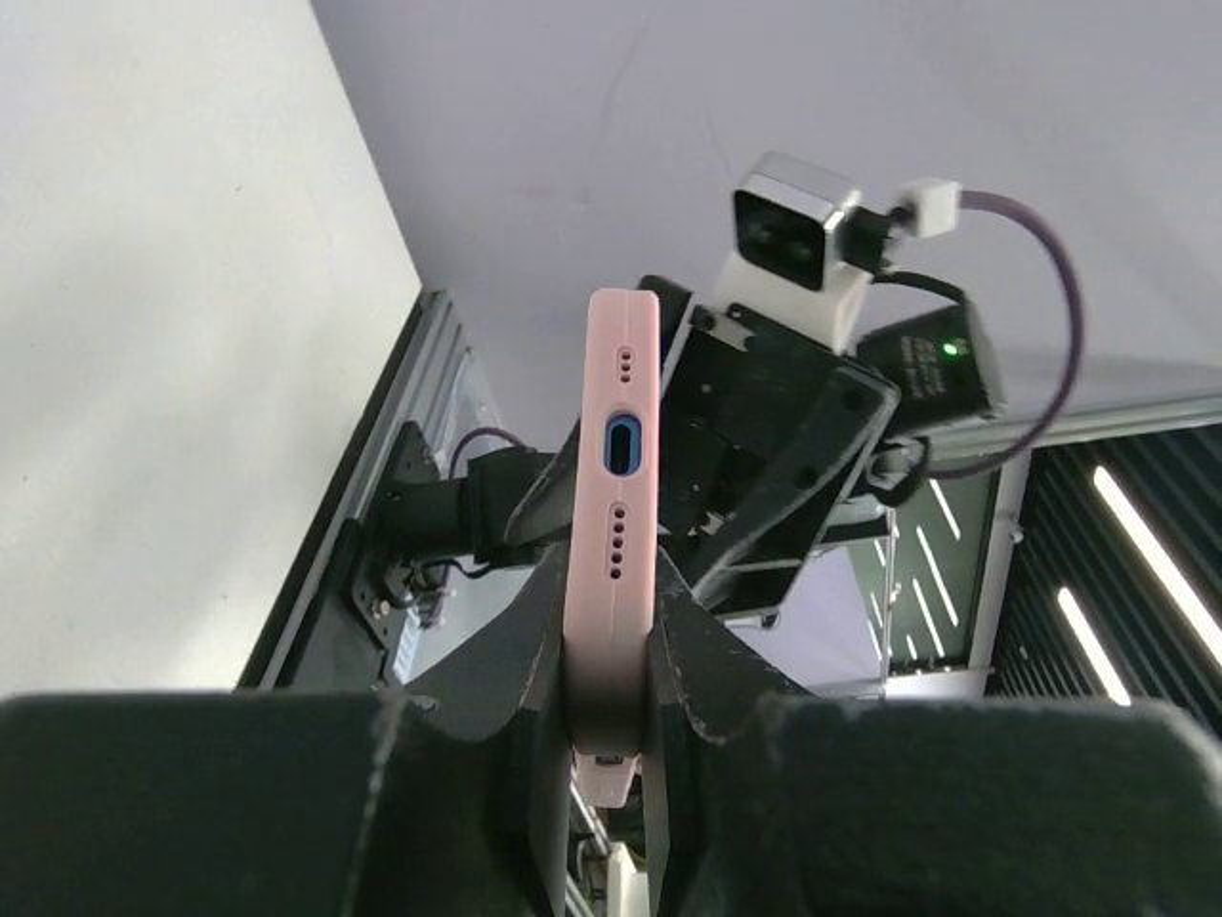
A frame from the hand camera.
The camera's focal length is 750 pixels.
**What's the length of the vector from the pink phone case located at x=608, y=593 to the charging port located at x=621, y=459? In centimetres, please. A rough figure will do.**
Roughly 2 centimetres.

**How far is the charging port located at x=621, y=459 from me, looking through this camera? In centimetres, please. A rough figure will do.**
Maybe 12 centimetres.

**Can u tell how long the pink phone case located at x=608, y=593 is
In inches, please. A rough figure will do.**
Roughly 3 inches.

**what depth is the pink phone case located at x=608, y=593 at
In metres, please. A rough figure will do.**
It's about 0.11 metres away.

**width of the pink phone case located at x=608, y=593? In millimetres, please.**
Approximately 12 millimetres.

